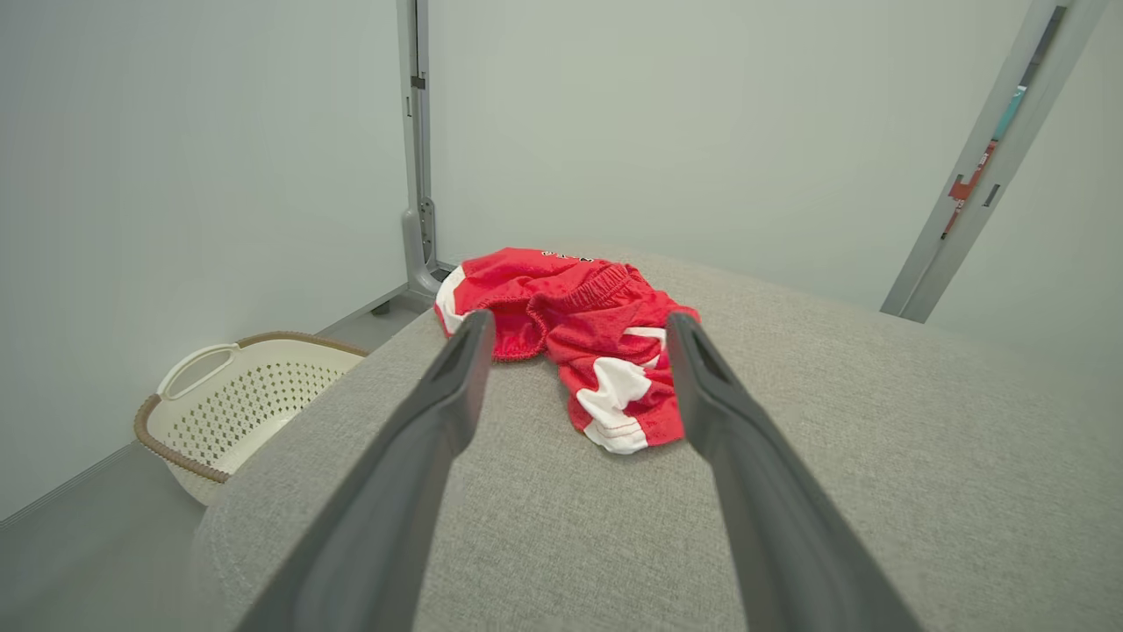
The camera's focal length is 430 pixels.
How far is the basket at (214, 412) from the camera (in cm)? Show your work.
Actual size ≈ 24.3 cm
Edges: (164, 460), (300, 332)
Size in pixels = √((300 - 164)² + (460 - 332)²) = 187 px
Distance = focal length · actual size / size in pixels = 430 · 24.3 / 187 = 55.9 cm
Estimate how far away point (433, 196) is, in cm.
100.5
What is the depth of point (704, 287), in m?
0.467
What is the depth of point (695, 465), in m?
0.256
